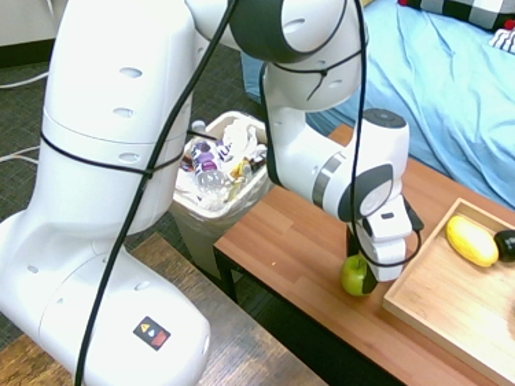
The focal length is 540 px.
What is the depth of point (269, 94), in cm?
67.3
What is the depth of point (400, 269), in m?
0.85
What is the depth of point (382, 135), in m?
0.77
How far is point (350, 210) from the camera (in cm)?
73.8
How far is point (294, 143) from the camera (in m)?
0.77
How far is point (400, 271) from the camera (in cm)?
85.3
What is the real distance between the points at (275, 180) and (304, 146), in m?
0.07
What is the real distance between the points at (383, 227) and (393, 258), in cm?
5.6
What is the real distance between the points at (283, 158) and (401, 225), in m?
0.21
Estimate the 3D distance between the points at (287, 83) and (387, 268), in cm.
38.7
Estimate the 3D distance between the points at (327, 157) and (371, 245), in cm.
19.7
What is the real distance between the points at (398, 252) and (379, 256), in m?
0.03
